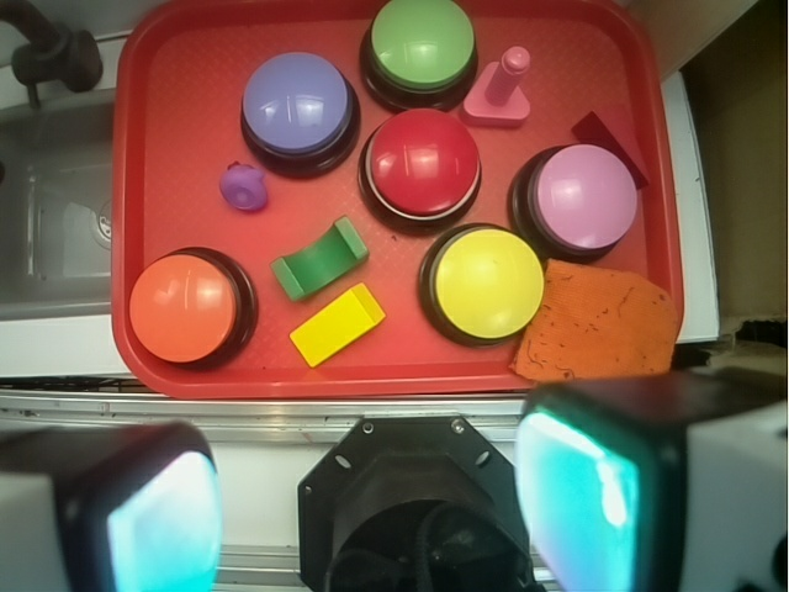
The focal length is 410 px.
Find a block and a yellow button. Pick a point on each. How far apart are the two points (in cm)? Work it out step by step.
Block: at (335, 323), depth ≈ 27.5 cm
Yellow button: at (490, 284), depth ≈ 25.6 cm
Offset in the image plane ≈ 10.2 cm
Depth offset = 27.5 − 25.6 = 1.9 cm
Distance = √(offset in the image plane² + depth offset²) = √(10.2² + 1.9²) = 10.4 cm
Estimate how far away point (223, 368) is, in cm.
28.6
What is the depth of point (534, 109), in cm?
29.8
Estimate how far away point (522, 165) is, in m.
0.295
